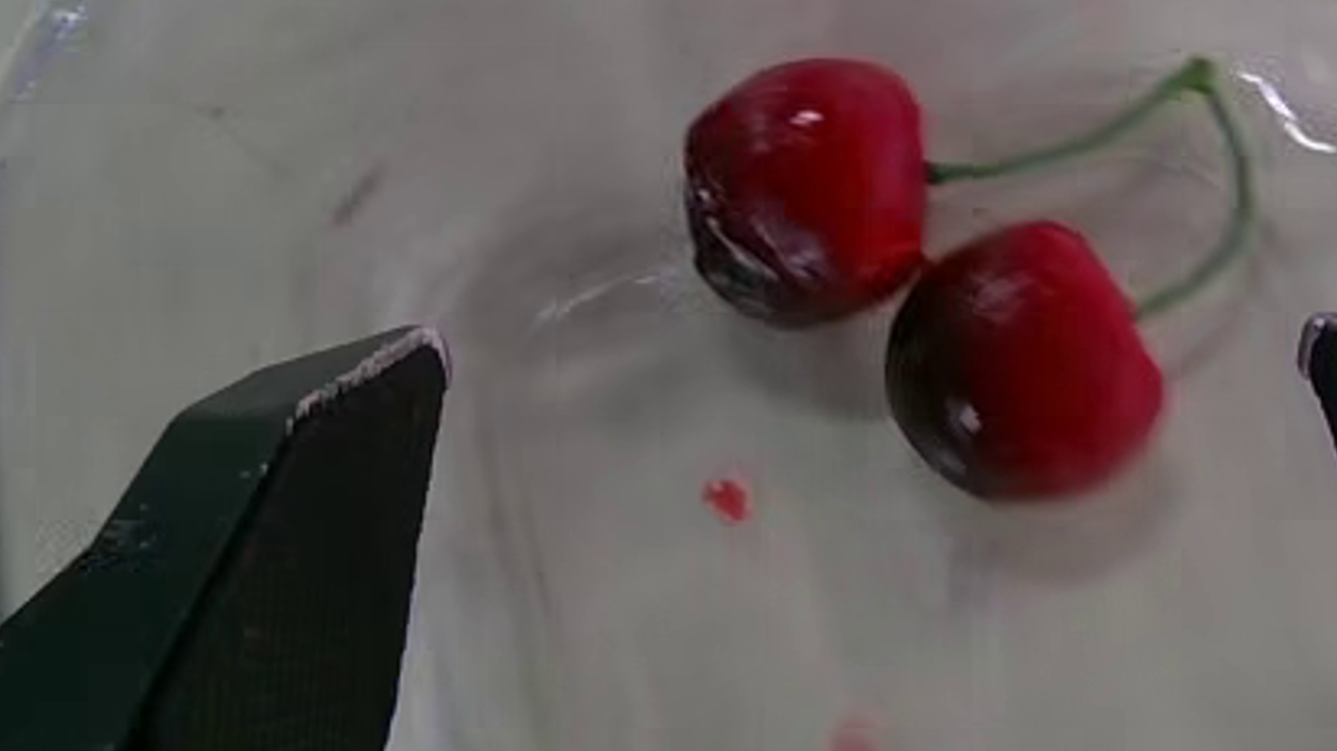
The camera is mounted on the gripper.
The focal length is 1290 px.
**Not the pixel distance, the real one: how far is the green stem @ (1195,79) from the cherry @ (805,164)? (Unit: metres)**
Best guess: 0.056 m.

